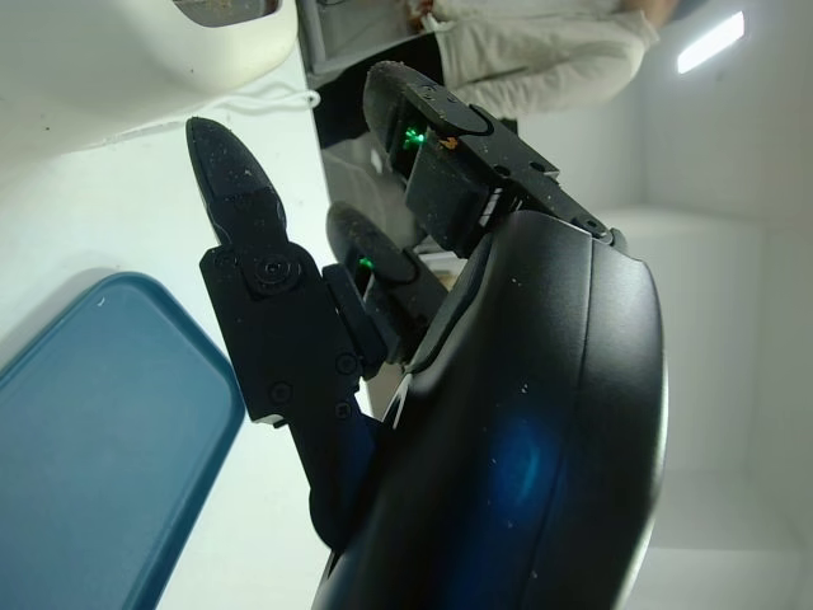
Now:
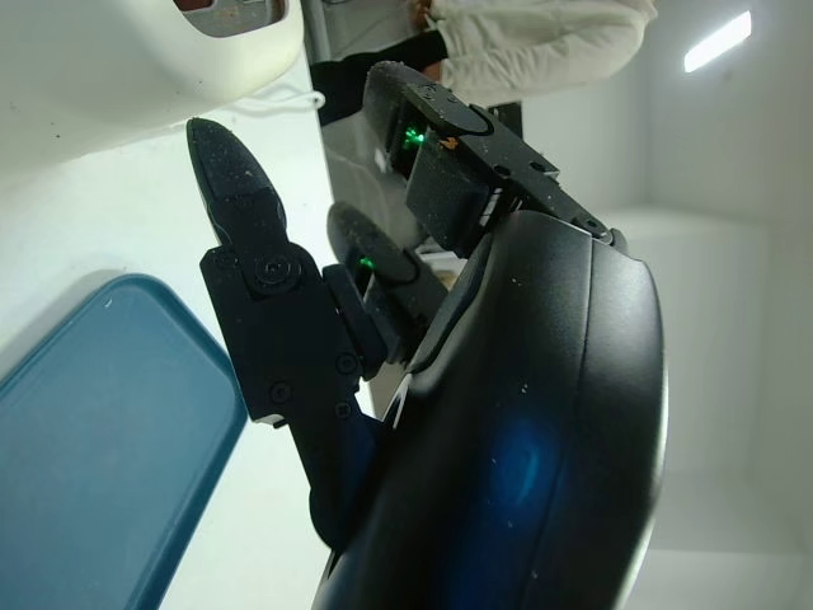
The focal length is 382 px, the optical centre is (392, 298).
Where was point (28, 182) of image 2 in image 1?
[20, 179]
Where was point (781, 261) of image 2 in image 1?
[777, 259]
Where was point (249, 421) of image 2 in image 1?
[248, 421]
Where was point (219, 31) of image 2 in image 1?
[211, 21]
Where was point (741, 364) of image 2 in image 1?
[737, 362]
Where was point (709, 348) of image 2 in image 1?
[706, 347]
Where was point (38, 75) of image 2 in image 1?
[28, 66]
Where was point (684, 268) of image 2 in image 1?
[680, 267]
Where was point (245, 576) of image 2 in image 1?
[243, 577]
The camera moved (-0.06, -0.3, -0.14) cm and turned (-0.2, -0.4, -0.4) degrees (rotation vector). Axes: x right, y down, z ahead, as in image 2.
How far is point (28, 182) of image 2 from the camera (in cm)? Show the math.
In image 1: (20, 179)
Lens distortion: too large to triangulate
Depth by eye ≈ 19.7 cm
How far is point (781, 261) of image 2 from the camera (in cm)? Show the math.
In image 1: (777, 259)
Lens distortion: too large to triangulate
Depth by eye ≈ 273.7 cm
